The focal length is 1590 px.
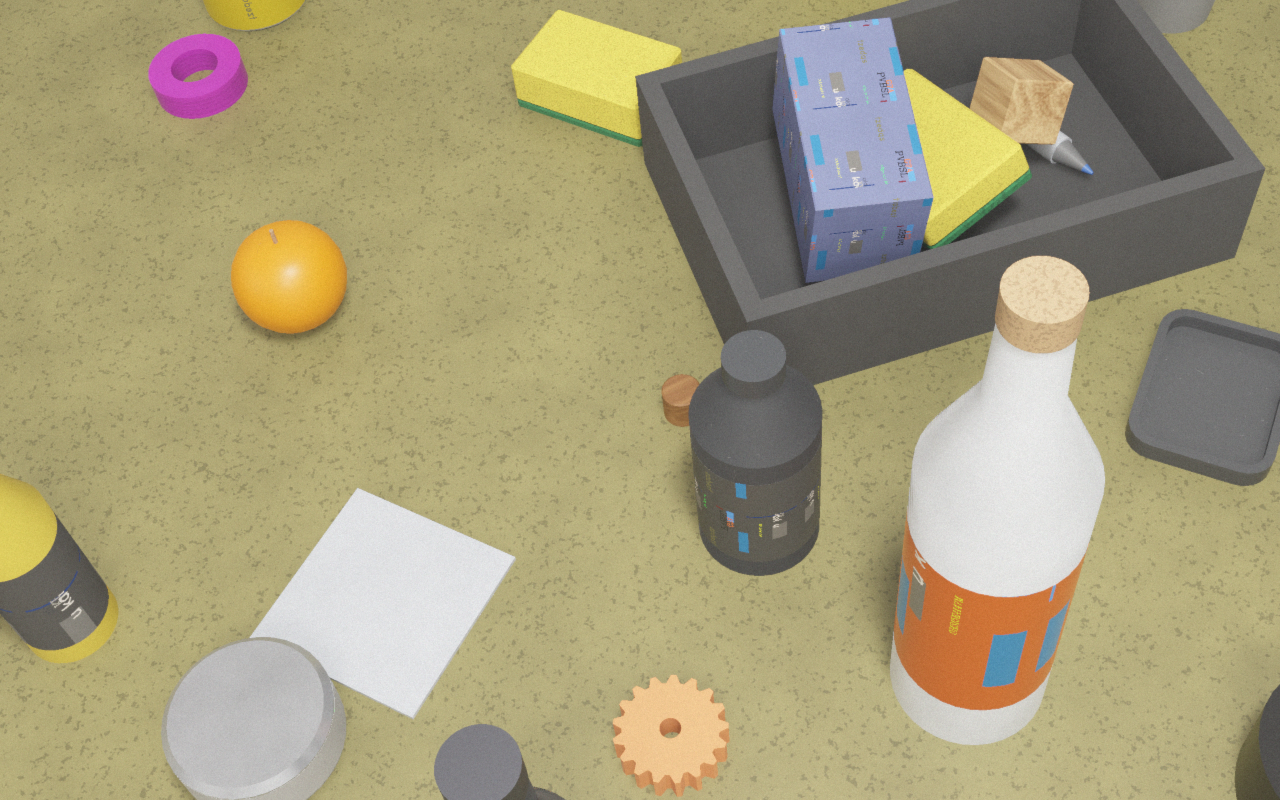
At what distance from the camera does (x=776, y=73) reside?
93.2cm

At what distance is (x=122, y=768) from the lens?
0.797 metres

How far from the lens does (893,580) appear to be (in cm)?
82.5

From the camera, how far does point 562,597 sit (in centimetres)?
83.4

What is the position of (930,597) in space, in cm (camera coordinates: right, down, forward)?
(12.4, 8.4, 67.6)

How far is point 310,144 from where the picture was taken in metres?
1.045

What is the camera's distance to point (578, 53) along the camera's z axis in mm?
1022

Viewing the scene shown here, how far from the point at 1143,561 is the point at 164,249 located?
61.4 centimetres

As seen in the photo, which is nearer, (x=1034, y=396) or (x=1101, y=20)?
(x=1034, y=396)

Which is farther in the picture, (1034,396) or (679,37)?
(679,37)

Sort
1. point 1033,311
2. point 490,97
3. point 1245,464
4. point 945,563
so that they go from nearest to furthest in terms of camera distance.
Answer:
point 1033,311
point 945,563
point 1245,464
point 490,97

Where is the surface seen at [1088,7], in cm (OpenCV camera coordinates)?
(28.0, -24.5, 99.1)

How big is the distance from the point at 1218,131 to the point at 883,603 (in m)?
0.330

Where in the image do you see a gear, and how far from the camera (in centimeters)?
(677, 752), 76.1 centimeters

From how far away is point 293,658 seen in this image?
78.6 centimetres

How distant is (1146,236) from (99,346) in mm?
615

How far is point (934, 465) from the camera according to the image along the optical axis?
24.67 inches

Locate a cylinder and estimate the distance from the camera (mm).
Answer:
(678, 398), 876 mm

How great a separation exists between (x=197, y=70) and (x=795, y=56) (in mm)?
442
